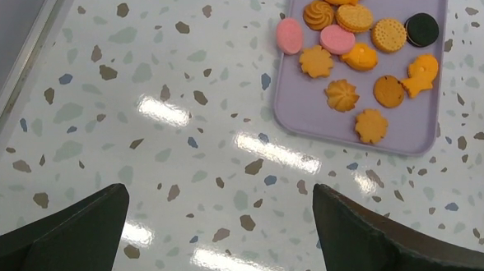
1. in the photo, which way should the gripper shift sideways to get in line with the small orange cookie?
Right
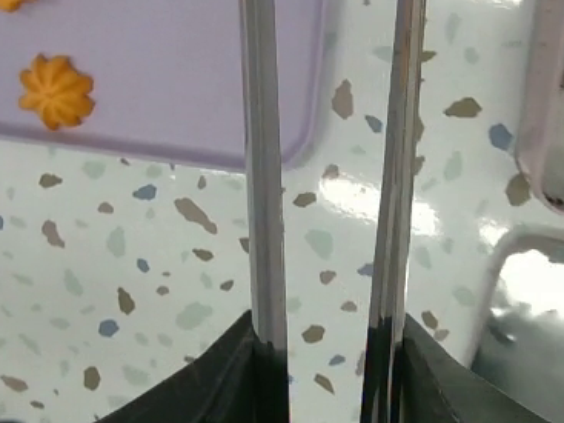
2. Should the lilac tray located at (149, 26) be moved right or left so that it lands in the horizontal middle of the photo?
Right
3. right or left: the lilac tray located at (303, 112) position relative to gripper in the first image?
Right
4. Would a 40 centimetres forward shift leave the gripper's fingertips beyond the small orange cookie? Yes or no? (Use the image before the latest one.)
Yes
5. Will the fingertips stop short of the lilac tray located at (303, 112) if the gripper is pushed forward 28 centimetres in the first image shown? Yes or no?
No
